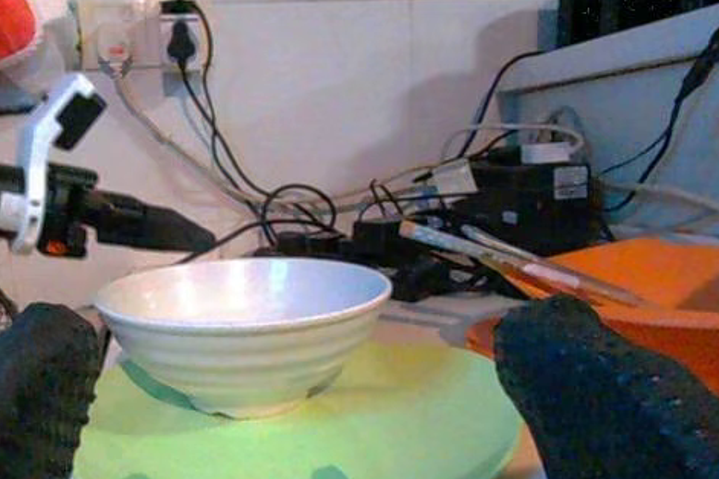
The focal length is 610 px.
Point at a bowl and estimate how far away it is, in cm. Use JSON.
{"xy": [238, 327], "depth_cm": 26.5}
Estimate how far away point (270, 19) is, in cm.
79.0
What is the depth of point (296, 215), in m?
0.842
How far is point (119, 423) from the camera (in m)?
0.319
